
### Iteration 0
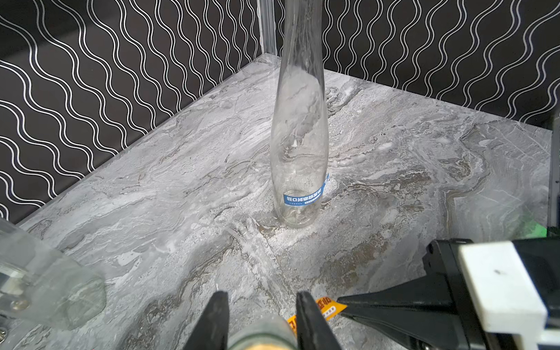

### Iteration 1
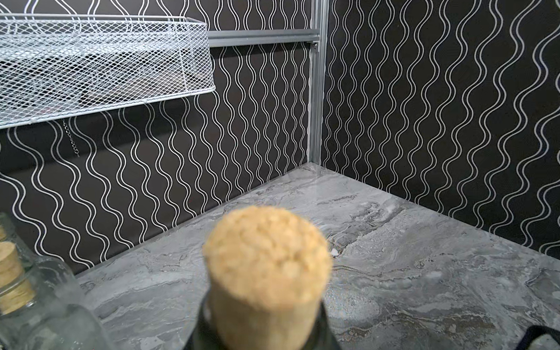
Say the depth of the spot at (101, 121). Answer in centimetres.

43.7

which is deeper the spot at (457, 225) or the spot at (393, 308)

spot at (457, 225)

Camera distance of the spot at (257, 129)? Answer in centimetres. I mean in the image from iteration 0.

53.2

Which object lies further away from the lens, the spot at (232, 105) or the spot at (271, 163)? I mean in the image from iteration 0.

spot at (232, 105)

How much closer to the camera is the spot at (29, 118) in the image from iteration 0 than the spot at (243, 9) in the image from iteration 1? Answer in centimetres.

18.5

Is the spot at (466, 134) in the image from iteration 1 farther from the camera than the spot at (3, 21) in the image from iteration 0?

yes

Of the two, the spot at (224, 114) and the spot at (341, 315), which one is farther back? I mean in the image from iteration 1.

spot at (224, 114)

